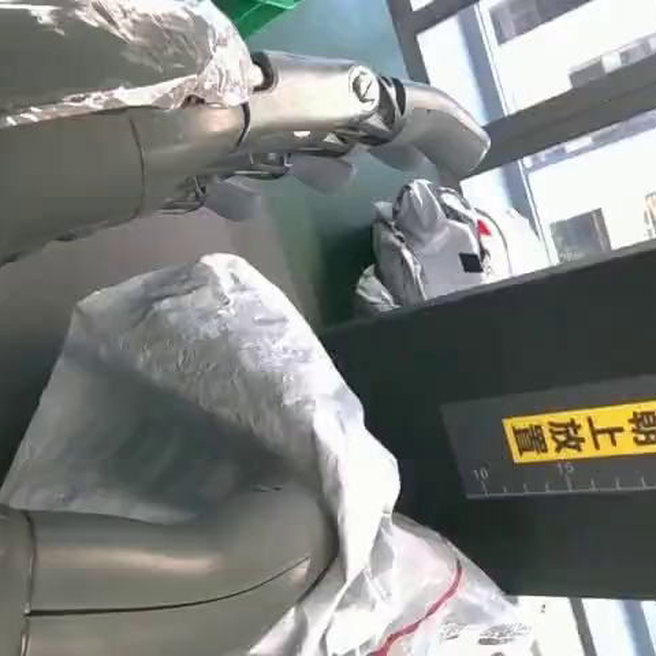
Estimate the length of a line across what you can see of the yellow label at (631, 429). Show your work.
True size ≈ 2.2 cm
Edges: (629, 403), (633, 454)
Size in the image = √((633 - 629)² + (454 - 403)²) = 51 px
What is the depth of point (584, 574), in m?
0.270
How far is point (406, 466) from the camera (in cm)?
31.0
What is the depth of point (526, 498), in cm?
27.6
